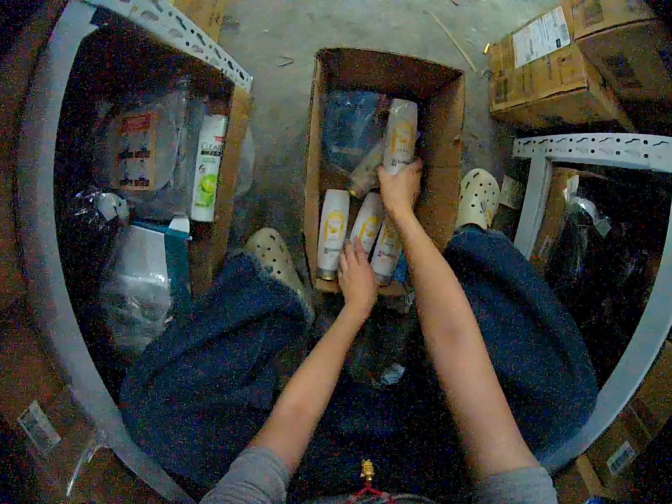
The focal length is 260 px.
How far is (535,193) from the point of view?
1.325 feet

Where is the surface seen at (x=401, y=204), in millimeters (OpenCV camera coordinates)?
(98, -72, 378)

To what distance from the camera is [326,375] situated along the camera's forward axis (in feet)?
1.046

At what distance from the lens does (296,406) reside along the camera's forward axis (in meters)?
0.276

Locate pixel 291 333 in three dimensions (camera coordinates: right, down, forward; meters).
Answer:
(-0.086, 0.154, 0.472)

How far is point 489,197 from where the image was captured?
0.469 m

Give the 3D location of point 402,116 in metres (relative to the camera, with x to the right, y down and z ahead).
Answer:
(0.115, -0.239, 0.399)

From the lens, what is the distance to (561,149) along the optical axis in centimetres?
31.2

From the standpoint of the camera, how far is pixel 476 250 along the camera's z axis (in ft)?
1.369

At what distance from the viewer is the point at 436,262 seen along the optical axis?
29.7cm

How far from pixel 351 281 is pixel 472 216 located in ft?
0.909

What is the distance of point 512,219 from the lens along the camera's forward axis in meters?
0.470

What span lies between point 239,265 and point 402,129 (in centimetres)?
37.5

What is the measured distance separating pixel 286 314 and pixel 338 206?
0.232 metres

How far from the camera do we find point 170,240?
35.9cm
